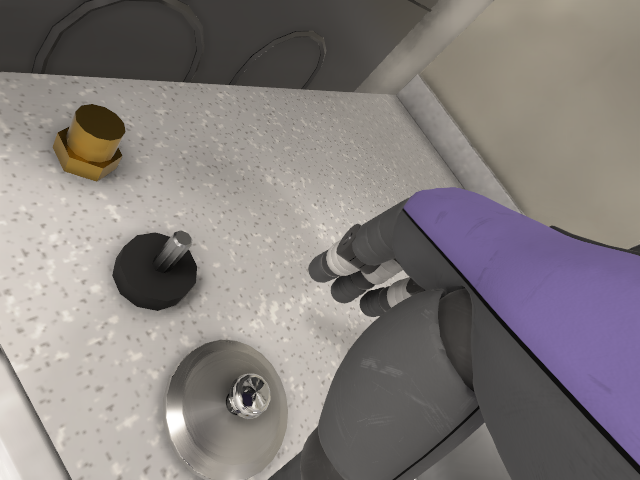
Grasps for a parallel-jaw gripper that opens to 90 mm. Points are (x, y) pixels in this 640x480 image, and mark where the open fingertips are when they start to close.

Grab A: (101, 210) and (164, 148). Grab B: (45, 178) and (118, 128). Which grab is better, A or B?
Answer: B

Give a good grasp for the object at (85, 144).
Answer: [[30, 128], [136, 172]]

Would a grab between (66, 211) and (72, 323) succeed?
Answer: No

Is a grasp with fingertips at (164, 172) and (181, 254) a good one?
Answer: No

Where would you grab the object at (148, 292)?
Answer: [[106, 230], [207, 302]]

